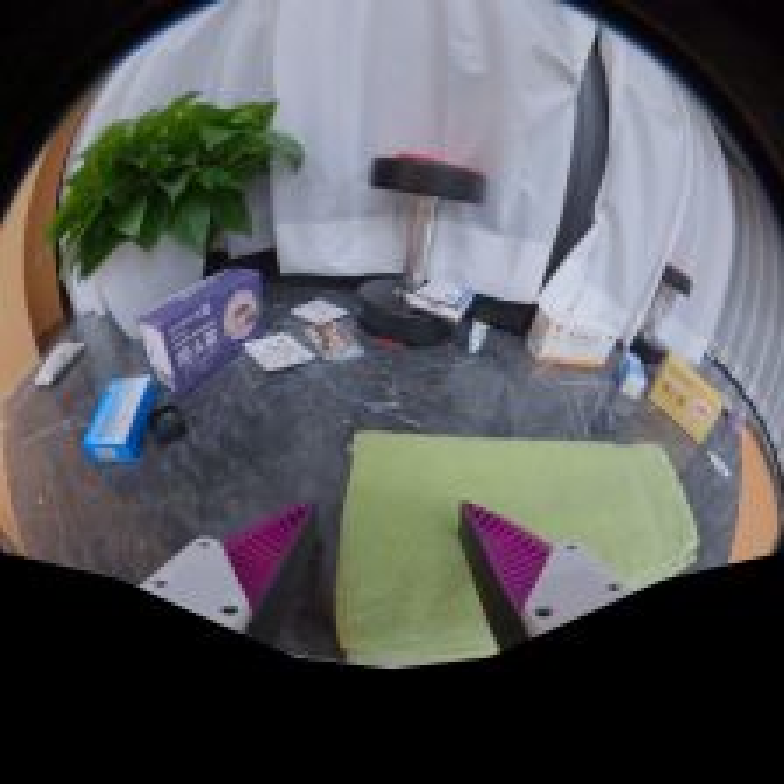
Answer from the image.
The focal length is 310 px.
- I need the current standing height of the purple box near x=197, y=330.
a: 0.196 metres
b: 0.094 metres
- b: 0.094 metres
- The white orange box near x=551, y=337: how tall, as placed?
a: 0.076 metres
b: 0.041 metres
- a: 0.076 metres
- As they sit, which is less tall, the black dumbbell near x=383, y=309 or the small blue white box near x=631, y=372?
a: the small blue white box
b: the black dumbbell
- a: the small blue white box
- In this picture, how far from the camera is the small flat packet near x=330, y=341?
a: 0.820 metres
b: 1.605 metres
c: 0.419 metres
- c: 0.419 metres
